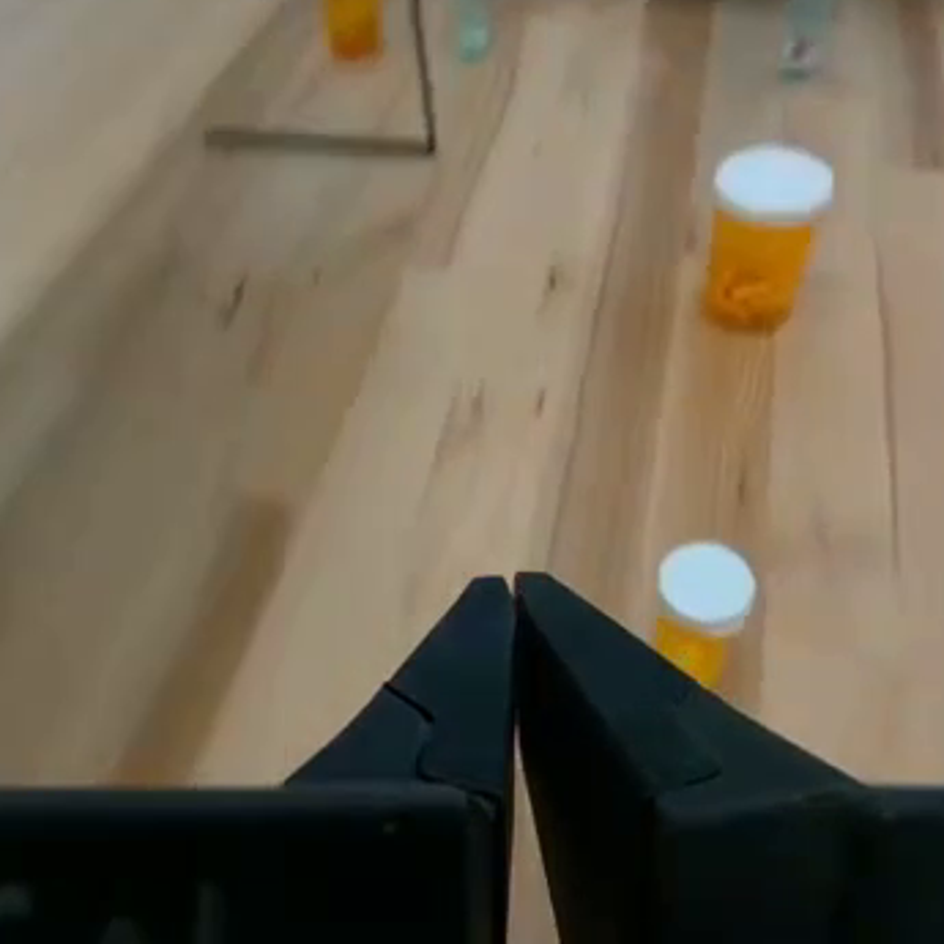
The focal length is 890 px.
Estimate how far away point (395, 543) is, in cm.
34.4
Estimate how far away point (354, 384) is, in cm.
39.9
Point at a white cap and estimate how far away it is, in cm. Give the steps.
Location: (704, 573)
Opposite edges: (662, 562), (750, 606)
Size in the image = sqrt((750 - 662)**2 + (606 - 562)**2) = 98 px
Real size ~ 2.7 cm
Depth = focal length * real size / size in the image = 890 * 2.7 / 98 = 24.5 cm
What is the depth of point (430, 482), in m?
0.360
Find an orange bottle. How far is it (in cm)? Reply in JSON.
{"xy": [351, 50], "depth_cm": 58.8}
